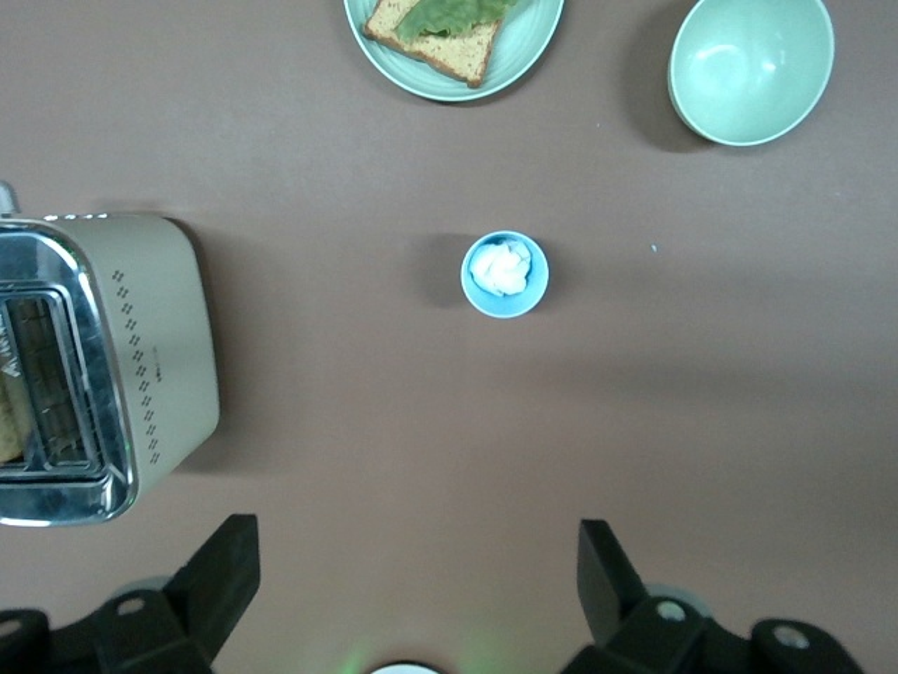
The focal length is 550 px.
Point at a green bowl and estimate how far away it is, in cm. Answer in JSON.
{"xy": [749, 69], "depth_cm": 49.6}
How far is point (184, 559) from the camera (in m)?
0.66
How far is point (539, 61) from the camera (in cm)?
51.2
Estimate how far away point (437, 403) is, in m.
0.60
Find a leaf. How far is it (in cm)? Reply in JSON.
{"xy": [444, 24], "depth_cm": 47.2}
